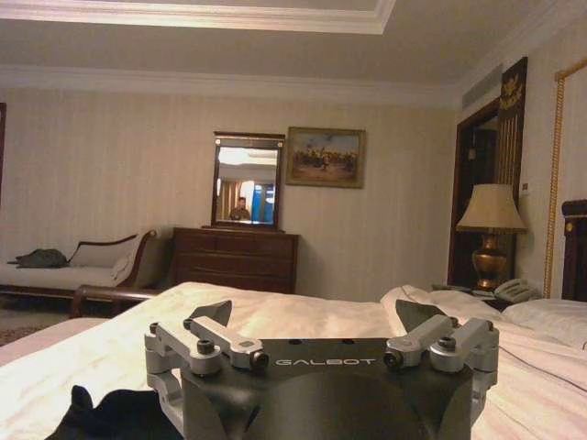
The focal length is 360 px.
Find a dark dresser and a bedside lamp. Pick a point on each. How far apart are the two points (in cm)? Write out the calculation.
Dark dresser: at (253, 260), depth ≈ 322.3 cm
Bedside lamp: at (492, 214), depth ≈ 226.0 cm
Gap in the image plane ≈ 165.2 cm
Depth gap = 322.3 - 226.0 = 96.3 cm
Straight-line distance = √(gap in the image plane² + depth gap²) = √(165.2² + 96.3²) = 191.2 cm
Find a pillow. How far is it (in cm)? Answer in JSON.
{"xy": [559, 318], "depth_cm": 143.3}
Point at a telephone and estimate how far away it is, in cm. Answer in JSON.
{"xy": [515, 291], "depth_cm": 205.6}
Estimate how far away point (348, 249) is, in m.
3.66
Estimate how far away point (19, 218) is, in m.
3.73
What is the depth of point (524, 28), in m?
2.48
